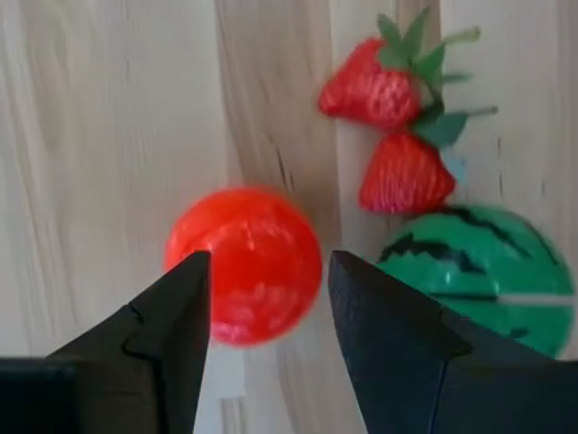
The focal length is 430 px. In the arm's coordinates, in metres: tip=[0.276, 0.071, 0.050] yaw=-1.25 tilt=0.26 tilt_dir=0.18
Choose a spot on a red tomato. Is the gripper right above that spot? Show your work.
Red tomato: pixel (243, 225)
Where the gripper would land: (268, 250)
Offset right in the image: about -0.007 m
Offset up in the image: about 0.008 m
Image right, in the arm's axes = (cos(yaw), sin(yaw)) = (cos(-1.25), sin(-1.25)) = (0.315, -0.949)
Image up, in the arm's axes = (-sin(yaw), cos(yaw)) = (0.949, 0.315)
Move = offset right * image right + offset up * image up = -0.007 * (0.315, -0.949) + 0.008 * (0.949, 0.315) = (0.005, 0.009) m
New position = tip + move = (0.276, 0.071) + (0.005, 0.009) = (0.281, 0.080) m
Distance to move = sqrt(0.005^2 + 0.009^2) = 0.010 m
Lined up (within 0.02 m)? 0.010 < 0.02, so yes
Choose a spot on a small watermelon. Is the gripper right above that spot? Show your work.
Small watermelon: pixel (468, 253)
Where the gripper would land: (268, 250)
Offset right in the image: about 0.063 m
Offset up in the image: about -0.001 m
Image right, in the arm's axes = (cos(yaw), sin(yaw)) = (cos(-1.25), sin(-1.25)) = (0.315, -0.949)
Image up, in the arm's axes = (-sin(yaw), cos(yaw)) = (0.949, 0.315)
Move = offset right * image right + offset up * image up = 0.063 * (0.315, -0.949) + (-0.001) * (0.949, 0.315) = (0.019, -0.060) m
New position = tip + move = (0.276, 0.071) + (0.019, -0.060) = (0.295, 0.011) m
Distance to move = sqrt(0.019^2 + (-0.060)^2) = 0.063 m
Lined up (within 0.02 m)? 0.063 >= 0.02, so no
